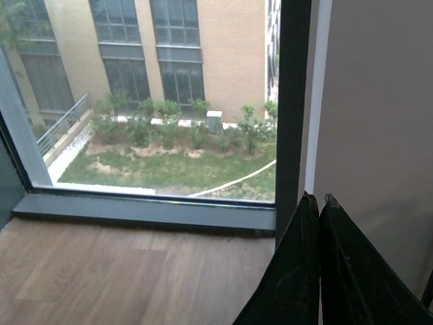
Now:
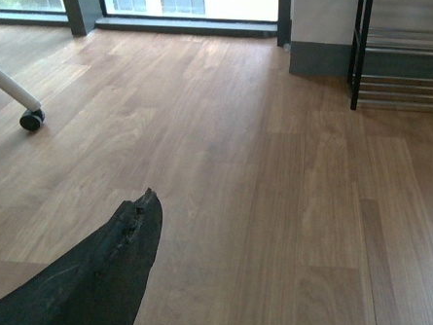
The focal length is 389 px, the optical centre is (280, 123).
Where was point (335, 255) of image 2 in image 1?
hidden
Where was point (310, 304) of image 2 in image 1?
hidden
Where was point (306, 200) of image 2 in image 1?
hidden
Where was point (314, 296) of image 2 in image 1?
hidden
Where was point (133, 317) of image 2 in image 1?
on the gripper
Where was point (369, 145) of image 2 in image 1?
hidden
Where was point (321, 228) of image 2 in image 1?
hidden
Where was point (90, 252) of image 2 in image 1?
on the gripper
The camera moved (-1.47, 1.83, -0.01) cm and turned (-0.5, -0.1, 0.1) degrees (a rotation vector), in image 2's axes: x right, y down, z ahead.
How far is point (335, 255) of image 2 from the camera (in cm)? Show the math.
In image 1: hidden, so can't triangulate
Estimated depth: about 69.1 cm
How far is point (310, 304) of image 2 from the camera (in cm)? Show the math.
In image 1: hidden, so can't triangulate
Estimated depth: about 61.4 cm
